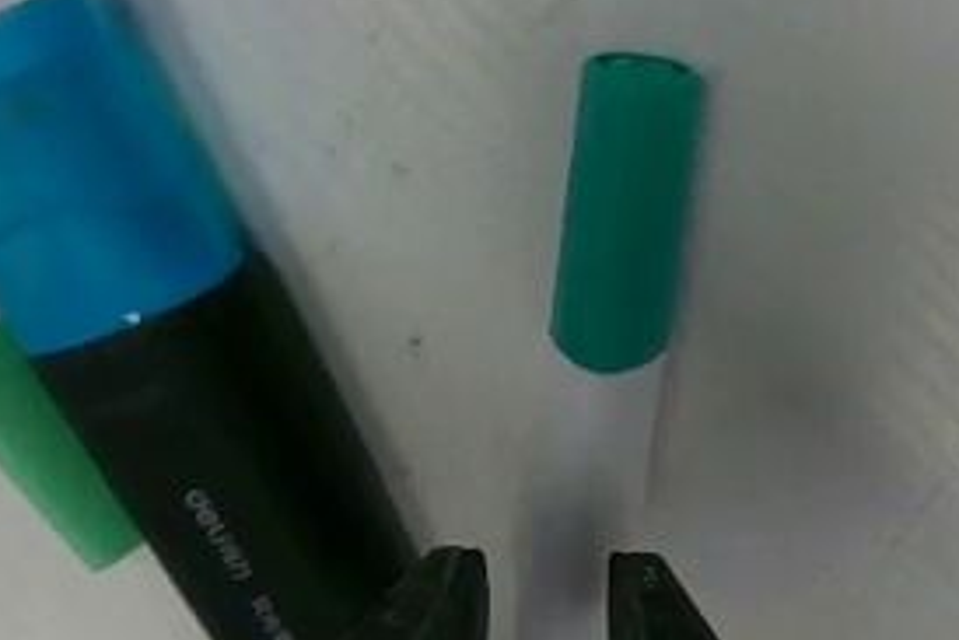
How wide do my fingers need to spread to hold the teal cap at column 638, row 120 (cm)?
1.2 cm
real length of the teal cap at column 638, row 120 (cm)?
3.2 cm
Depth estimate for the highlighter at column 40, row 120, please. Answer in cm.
13.0 cm
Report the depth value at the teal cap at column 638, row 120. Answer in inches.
5.1 in
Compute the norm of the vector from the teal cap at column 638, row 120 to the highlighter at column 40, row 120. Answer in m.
0.057 m
